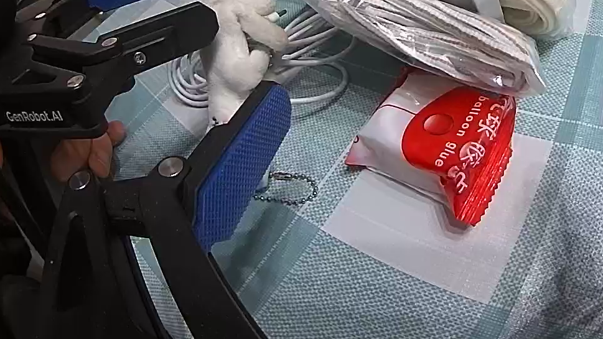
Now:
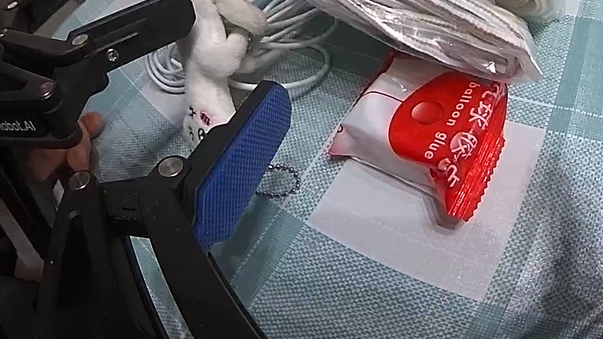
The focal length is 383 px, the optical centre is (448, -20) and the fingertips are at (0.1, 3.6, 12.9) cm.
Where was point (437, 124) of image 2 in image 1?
[448, 134]
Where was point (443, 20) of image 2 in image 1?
[453, 37]
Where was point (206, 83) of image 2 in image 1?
[230, 95]
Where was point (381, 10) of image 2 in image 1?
[396, 28]
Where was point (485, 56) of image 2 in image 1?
[492, 71]
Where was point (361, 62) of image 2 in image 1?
[377, 79]
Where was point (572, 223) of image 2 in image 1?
[576, 230]
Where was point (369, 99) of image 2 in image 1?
[384, 112]
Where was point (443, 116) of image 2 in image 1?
[453, 127]
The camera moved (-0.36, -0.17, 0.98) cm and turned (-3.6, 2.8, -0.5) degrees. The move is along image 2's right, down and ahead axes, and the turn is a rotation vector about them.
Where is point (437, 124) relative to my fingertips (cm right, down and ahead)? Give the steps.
Same point in image 1: (448, 134)
Lens distortion: too large to triangulate
Estimated depth ≈ 13.0 cm
Right of the camera ≈ -0.4 cm
Down from the camera ≈ 5.1 cm
Offset = (right, down, depth) - fingertips = (-0.4, 5.1, 13.0) - (0.1, 3.6, 12.9) = (-0.5, 1.5, 0.1) cm
Would closing now pinch that exact spot? maybe
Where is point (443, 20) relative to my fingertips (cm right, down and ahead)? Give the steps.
Same point in image 1: (453, 37)
Lens distortion: small
Without the rotation = (453, 37) rotated by (3.6, -2.8, 0.5) degrees = (434, 13)
Parallax in x = 434 - 443 = -9 px, too small to triangulate
Estimated depth ≈ 13.8 cm
Right of the camera = (x - centre x) · depth / focal length = (443 - 448) · 13.8 / 383 = -0.2 cm
Down from the camera = (y - centre y) · depth / focal length = (20 - (-20)) · 13.8 / 383 = 1.4 cm
Offset = (right, down, depth) - fingertips = (-0.2, 1.4, 13.8) - (0.1, 3.6, 12.9) = (-0.3, -2.2, 0.9) cm
Would closing now pinch that exact spot? no
